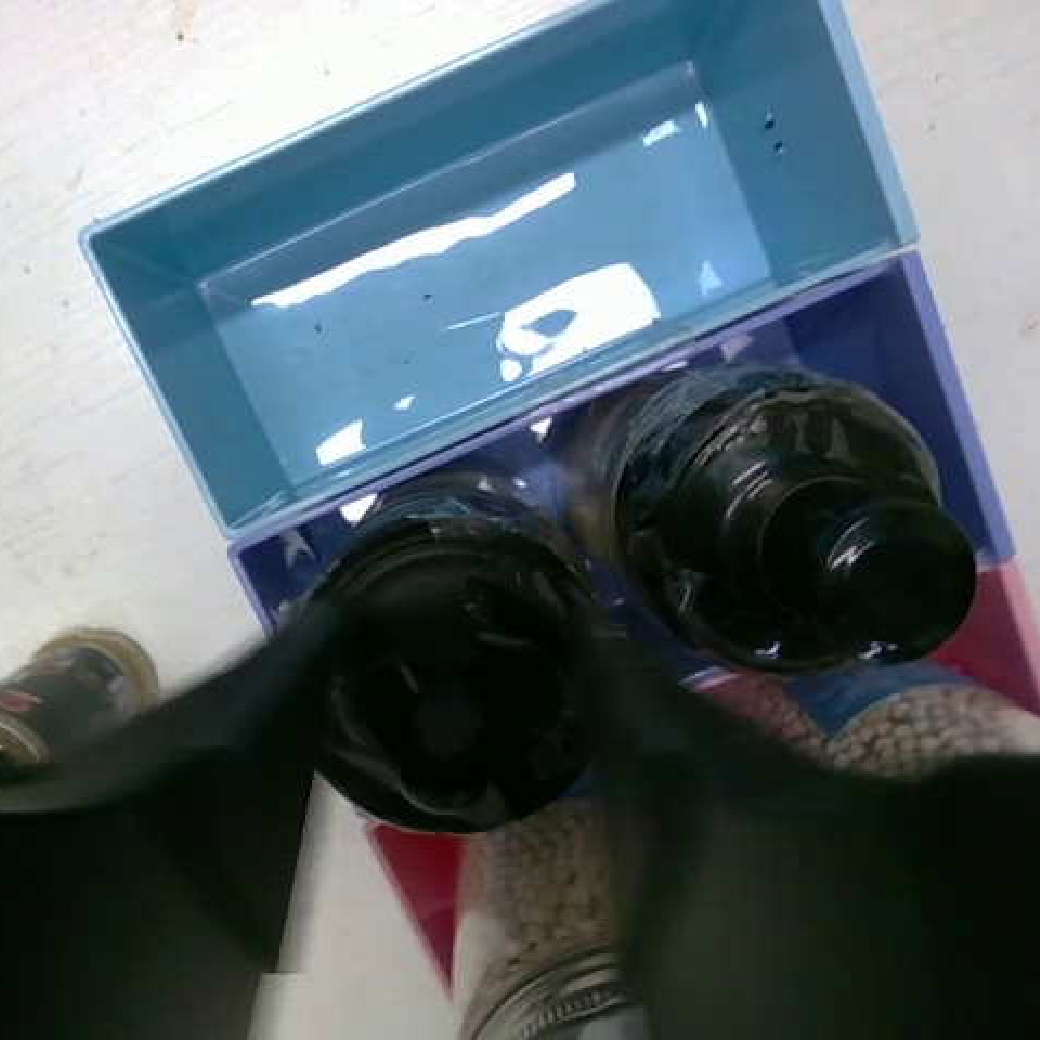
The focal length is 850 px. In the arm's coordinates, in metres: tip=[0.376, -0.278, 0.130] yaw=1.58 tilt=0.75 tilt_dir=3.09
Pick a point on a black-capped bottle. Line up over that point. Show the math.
Black-capped bottle: at (456, 690)
Where the gripper would land: (457, 621)
Gap right in the picture ≈ 0.000 m
Gap up in the picture ≈ -0.012 m
Picture right, in the arm's axes = (cos(yaw), sin(yaw)) = (cos(1.58), sin(1.58)) = (-0.009, 1.000)
Picture up, in the arm's axes = (-sin(yaw), cos(yaw)) = (-1.000, -0.009)
Move = gap right × picture right + gap up × picture up = 0.000 × (-0.009, 1.000) + (-0.012) × (-1.000, -0.009) = (0.012, 0.000) m
Target = tip + move = (0.376, -0.278) + (0.012, 0.000) = (0.388, -0.278) m
Length of the move = √(0.012² + 0.000²) = 0.012 m
Already lined up (within 0.02 m)? 0.012 < 0.02, so yes
